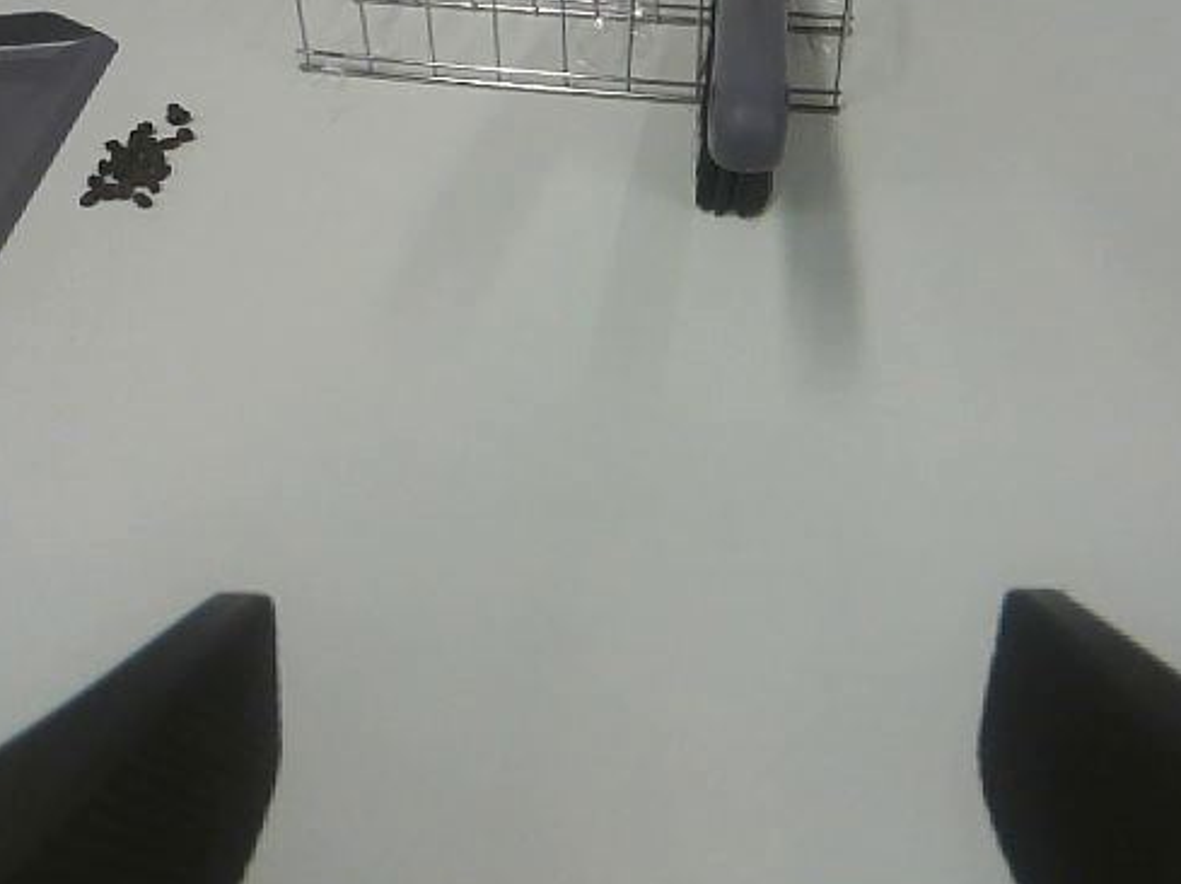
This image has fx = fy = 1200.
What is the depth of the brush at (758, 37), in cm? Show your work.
Actual size ≈ 2.8 cm
Edges: (712, 35), (784, 39)
Size in the image = sqrt((784 - 712)^2 + (39 - 35)^2) = 72 px
Depth = focal length * actual size / size in the image = 1200 * 2.8 / 72 = 46.7 cm
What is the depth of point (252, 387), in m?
0.506
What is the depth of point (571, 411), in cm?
49.5
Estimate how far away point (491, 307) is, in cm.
53.9
